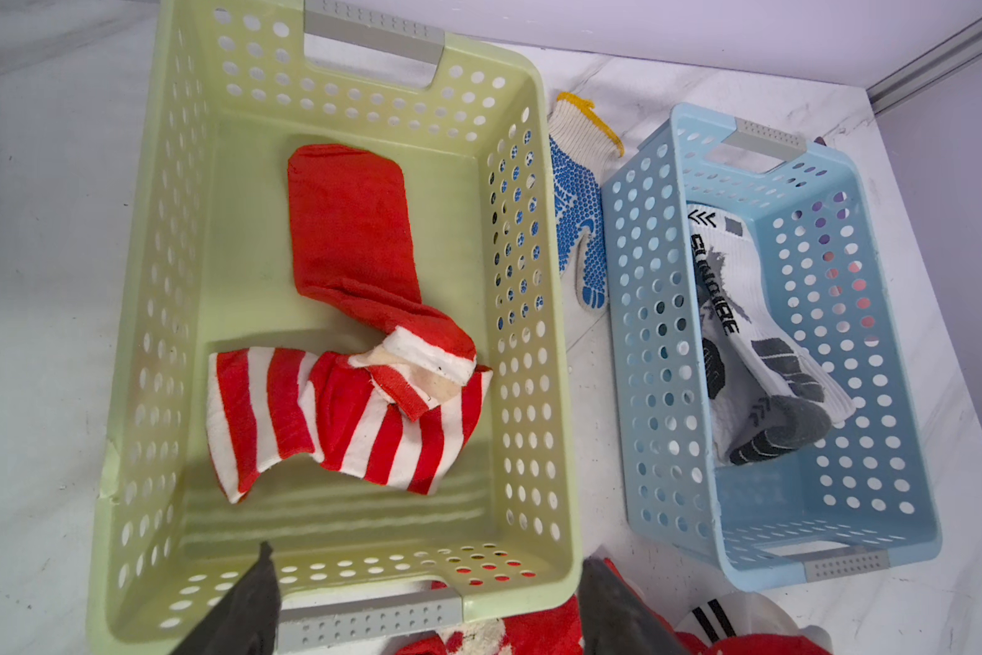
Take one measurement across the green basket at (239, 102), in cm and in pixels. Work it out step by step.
Actual span ≈ 29.4 cm
Opposite edges: (329, 643), (379, 14)
Span in pixels = √((379 - 329)² + (643 - 14)²) = 631 px
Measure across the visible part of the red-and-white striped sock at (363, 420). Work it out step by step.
Actual span ≈ 16.1 cm
Opposite edges: (207, 426), (479, 416)
Span in pixels = √((479 - 207)² + (426 - 416)²) = 272 px
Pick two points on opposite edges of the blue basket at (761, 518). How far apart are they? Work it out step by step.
Actual span ≈ 22.6 cm
Opposite edges: (614, 365), (891, 317)
Span in pixels = √((891 - 614)² + (365 - 317)²) = 281 px
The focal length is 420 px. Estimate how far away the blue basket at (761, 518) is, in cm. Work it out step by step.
Distance = focal length × actual span / span in pixels = 420 × 22.6 / 281 = 33.8 cm
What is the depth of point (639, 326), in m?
0.311
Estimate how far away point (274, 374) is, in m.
0.233
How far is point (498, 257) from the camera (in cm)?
30.3
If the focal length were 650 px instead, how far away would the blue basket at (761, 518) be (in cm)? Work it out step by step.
Distance = focal length × actual span / span in pixels = 650 × 22.6 / 281 = 52.3 cm
